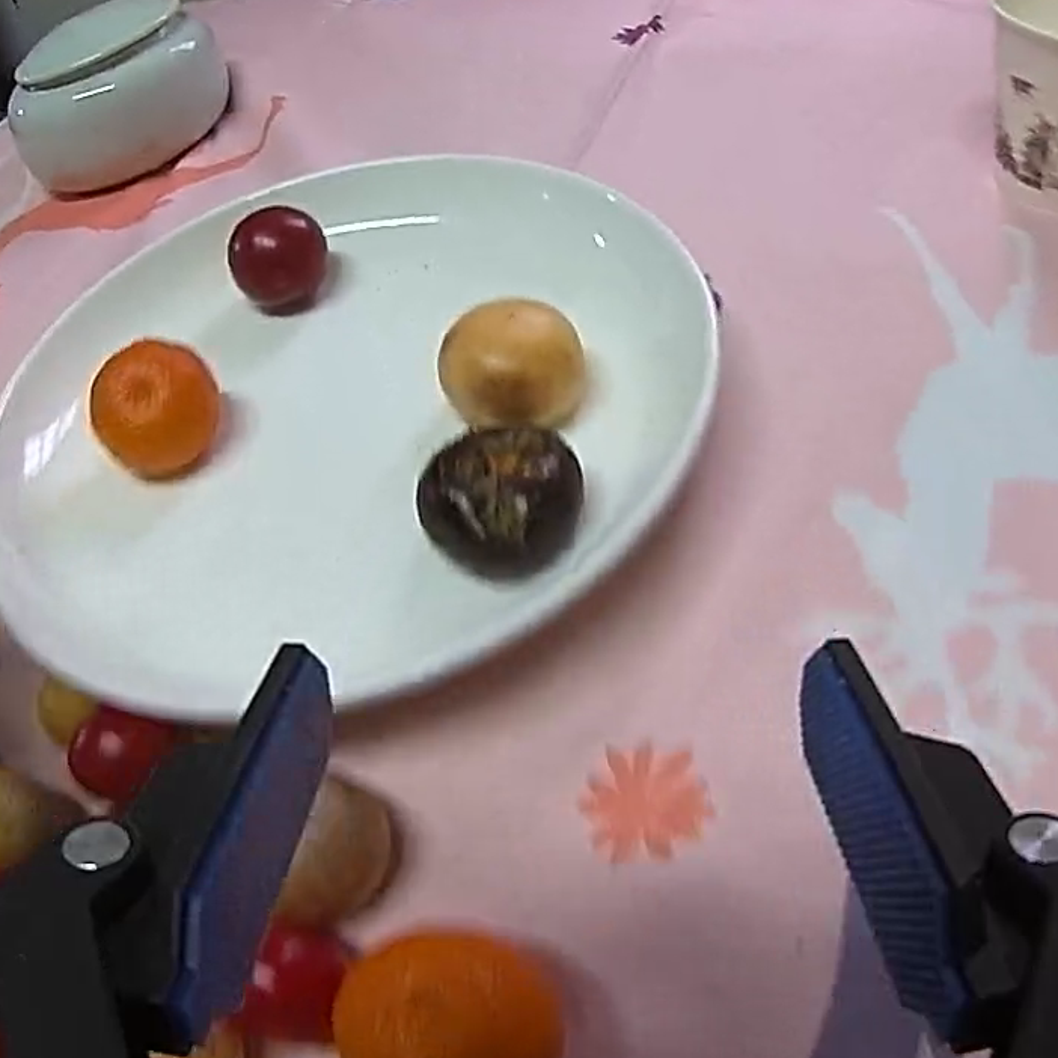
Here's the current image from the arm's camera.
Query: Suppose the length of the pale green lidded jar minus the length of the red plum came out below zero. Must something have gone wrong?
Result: Yes.
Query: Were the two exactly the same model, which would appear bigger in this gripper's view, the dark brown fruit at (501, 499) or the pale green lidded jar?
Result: The dark brown fruit.
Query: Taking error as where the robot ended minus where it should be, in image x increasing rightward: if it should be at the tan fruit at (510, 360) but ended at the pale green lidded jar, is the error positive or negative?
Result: Negative.
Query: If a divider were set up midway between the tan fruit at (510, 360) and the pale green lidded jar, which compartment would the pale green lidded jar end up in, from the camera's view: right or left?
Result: Left.
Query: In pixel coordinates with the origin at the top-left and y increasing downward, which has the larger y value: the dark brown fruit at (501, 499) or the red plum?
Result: The dark brown fruit.
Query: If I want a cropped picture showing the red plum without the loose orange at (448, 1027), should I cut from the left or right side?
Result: Right.
